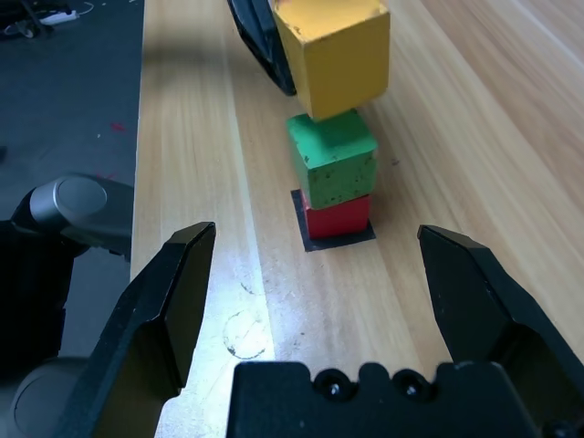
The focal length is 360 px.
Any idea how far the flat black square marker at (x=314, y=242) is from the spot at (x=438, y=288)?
About 5.6 inches.
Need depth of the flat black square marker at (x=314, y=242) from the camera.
About 9.9 inches.
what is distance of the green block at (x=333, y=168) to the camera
About 7.6 inches.
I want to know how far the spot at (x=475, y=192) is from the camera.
About 9.9 inches.
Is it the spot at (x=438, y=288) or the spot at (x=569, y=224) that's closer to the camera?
The spot at (x=438, y=288).
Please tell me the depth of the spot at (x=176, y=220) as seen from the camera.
About 10.7 inches.
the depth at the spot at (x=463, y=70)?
About 12.7 inches.
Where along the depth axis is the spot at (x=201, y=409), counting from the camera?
About 8.0 inches.
